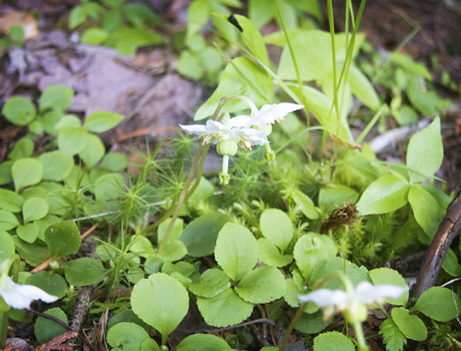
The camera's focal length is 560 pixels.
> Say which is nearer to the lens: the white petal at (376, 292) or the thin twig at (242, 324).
Pretty sure it's the white petal.
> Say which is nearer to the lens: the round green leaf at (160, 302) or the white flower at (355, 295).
Pretty sure it's the white flower.
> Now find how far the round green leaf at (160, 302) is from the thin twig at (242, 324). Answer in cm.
2.0 centimetres or so.
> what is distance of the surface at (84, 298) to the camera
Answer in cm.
The camera is 14.0 centimetres from the surface at (84, 298).
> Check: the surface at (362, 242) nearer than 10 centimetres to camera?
no
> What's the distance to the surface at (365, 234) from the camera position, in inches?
Around 6.3 inches.
